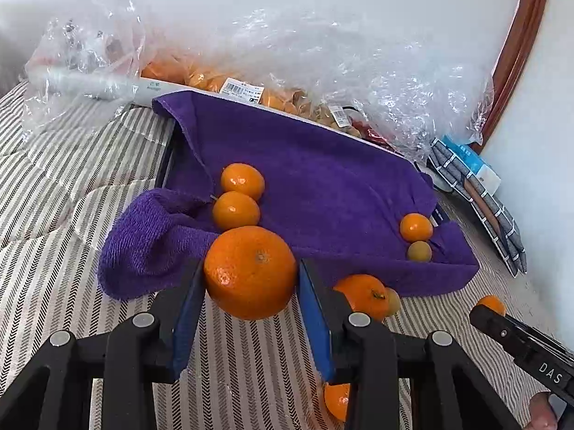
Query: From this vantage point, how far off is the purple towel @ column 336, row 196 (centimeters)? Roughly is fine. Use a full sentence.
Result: From the viewpoint of this photo, the purple towel @ column 336, row 196 is 29 centimeters away.
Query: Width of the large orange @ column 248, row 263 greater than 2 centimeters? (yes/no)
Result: Yes.
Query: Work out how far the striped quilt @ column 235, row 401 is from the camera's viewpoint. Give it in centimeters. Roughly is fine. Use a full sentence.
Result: From the viewpoint of this photo, the striped quilt @ column 235, row 401 is 12 centimeters away.
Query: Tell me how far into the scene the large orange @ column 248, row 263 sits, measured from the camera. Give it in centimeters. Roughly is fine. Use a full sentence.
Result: Looking through the camera, the large orange @ column 248, row 263 is about 10 centimeters away.
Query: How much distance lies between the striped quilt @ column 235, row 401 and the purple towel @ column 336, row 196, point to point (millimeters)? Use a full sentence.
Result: The vector from the striped quilt @ column 235, row 401 to the purple towel @ column 336, row 196 has a length of 224 millimeters.
